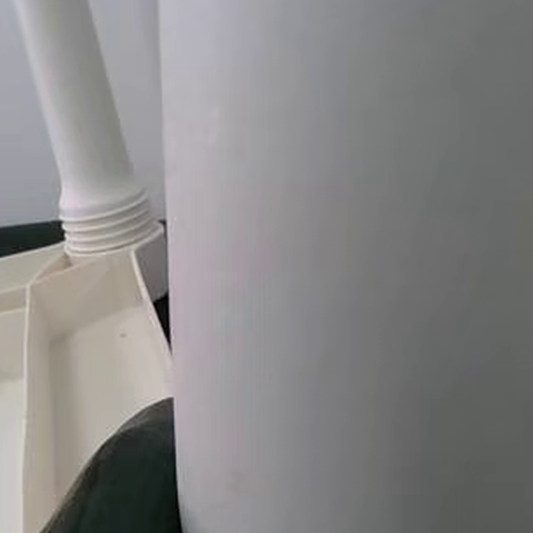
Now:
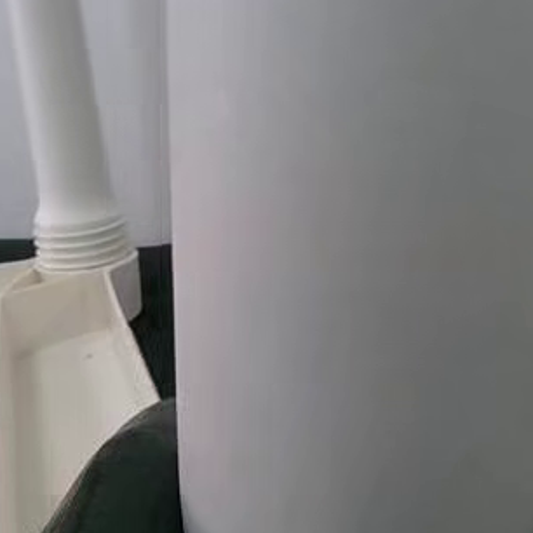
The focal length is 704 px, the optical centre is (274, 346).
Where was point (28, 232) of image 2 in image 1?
[56, 216]
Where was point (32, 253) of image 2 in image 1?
[60, 237]
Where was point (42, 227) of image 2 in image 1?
[67, 211]
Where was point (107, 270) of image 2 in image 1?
[133, 249]
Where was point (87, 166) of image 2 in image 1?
[105, 145]
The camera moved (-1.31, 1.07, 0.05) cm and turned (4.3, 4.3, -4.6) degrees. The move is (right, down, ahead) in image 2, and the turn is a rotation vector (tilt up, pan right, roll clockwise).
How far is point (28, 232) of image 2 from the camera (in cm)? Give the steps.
In image 1: (56, 216)
Lens distortion: small
Corrected for the turn = (56, 216) rotated by (-4.3, -4.3, 4.6) degrees = (9, 248)
Disparity in x = 9 - 28 = -19 px
Pixels from centre = 9 - 274 = -265 px
Depth = (focal length * move right - pixels from centre * move ahead) / disparity = (704 * (-1.31) - (-265) * 0.05) / (-19) = (-922.24 - (-13.25)) / (-19) = -908.99 / (-19) = 47.8 cm
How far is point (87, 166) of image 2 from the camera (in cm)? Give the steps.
In image 1: (105, 145)
Lens distortion: small
Corrected for the turn = (105, 145) rotated by (-4.3, -4.3, 4.6) degrees = (67, 183)
Disparity in x = 67 - 87 = -20 px
Pixels from centre = 67 - 274 = -207 px
Depth = (focal length * move right - pixels from centre * move ahead) / disparity = (704 * (-1.31) - (-207) * 0.05) / (-20) = (-922.24 - (-10.35)) / (-20) = -911.89 / (-20) = 45.6 cm
